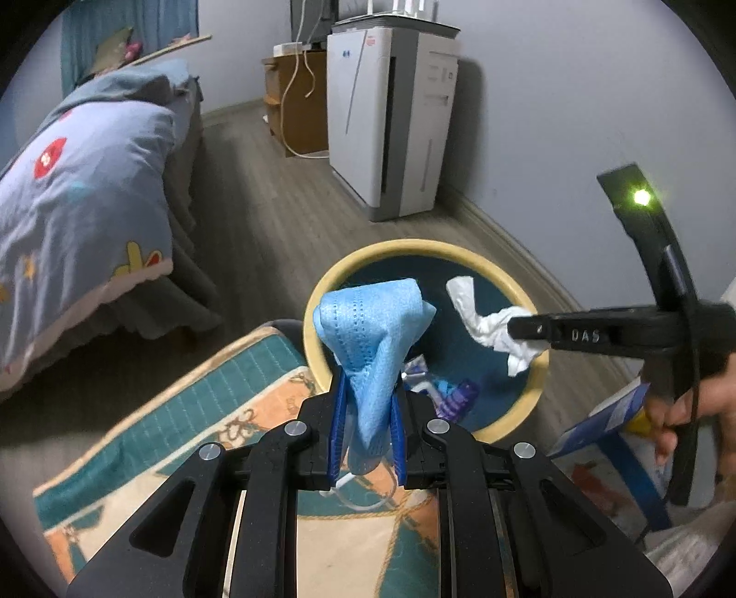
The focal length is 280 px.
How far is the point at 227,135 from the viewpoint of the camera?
1479 millimetres

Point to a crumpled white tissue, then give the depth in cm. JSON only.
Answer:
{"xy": [480, 321], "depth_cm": 24.2}

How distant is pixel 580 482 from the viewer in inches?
11.98

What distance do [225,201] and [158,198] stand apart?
2.422 ft

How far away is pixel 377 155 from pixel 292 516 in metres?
0.752

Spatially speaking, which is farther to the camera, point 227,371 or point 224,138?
point 224,138

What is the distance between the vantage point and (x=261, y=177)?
3.345 feet

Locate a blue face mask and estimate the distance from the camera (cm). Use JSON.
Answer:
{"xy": [372, 330], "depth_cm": 10.1}

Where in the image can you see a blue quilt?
[78,184]

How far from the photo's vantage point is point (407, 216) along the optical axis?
33.64 inches

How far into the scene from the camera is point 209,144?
1.385 m

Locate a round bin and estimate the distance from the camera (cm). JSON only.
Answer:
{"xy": [387, 250], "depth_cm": 34.4}

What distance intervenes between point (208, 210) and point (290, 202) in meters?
0.313

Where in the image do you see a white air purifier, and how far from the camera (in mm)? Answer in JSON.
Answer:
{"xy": [391, 125], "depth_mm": 597}

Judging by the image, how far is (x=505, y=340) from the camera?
219 mm

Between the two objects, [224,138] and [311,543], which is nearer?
[311,543]

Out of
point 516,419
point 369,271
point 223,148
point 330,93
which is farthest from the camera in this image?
point 223,148

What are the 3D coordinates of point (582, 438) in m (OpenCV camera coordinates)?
(0.354, 0.222, 0.327)

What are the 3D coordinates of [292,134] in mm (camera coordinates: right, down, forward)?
(-335, -752, 1062)

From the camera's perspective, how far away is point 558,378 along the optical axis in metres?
0.516

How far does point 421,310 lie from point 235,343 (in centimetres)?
23.9

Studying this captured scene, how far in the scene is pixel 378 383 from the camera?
0.097 metres
